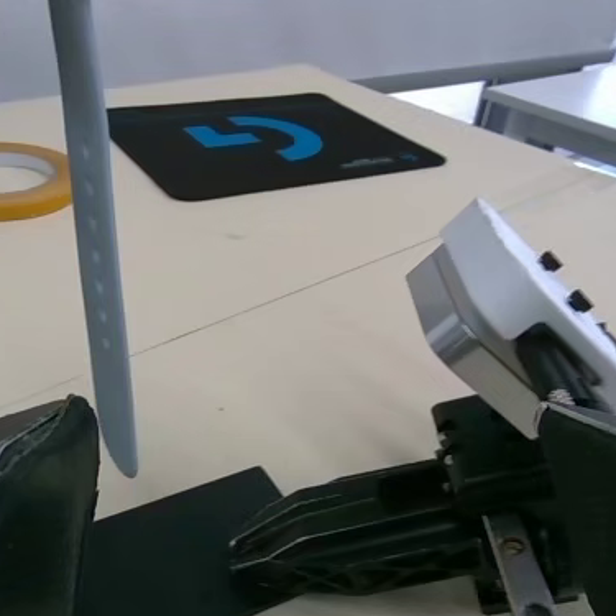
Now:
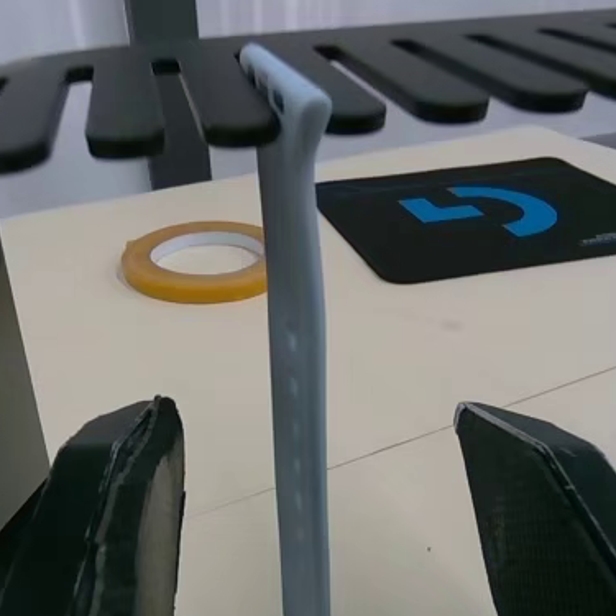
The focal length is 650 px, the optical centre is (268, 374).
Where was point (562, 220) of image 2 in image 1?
[326, 148]
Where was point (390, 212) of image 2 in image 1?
[176, 138]
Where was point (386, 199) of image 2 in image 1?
[172, 126]
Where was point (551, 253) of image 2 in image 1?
[317, 175]
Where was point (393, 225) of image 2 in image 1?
[178, 149]
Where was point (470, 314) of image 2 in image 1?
[249, 226]
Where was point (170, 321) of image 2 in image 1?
out of view
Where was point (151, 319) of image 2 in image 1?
out of view
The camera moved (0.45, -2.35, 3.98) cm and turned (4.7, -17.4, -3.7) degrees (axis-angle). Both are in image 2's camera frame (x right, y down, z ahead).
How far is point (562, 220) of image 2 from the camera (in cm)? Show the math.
Match in image 1: (326, 148)
Lens distortion: small
Without the rotation = (326, 148) rotated by (-4.7, 17.4, 3.7) degrees = (547, 202)
Shift in y = 202 − 220 = -18 px
Pixels from centre = 202 − 374 = -172 px
Depth = (focal length × move down − pixels from centre × move ahead) ÷ shift = (650 × (-2.35) − (-172) × 3.98) ÷ (-18) = (-1527.5 − (-684.56)) ÷ (-18) = -842.94 ÷ (-18) = 46.8 cm
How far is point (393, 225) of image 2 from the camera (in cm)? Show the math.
Match in image 1: (178, 149)
Lens distortion: small
Without the rotation = (178, 149) rotated by (-4.7, 17.4, 3.7) degrees = (390, 207)
Shift in y = 207 − 225 = -18 px
Pixels from centre = 207 − 374 = -167 px
Depth = (focal length × move down − pixels from centre × move ahead) ÷ shift = (650 × (-2.35) − (-167) × 3.98) ÷ (-18) = (-1527.5 − (-664.66)) ÷ (-18) = -862.84 ÷ (-18) = 47.9 cm
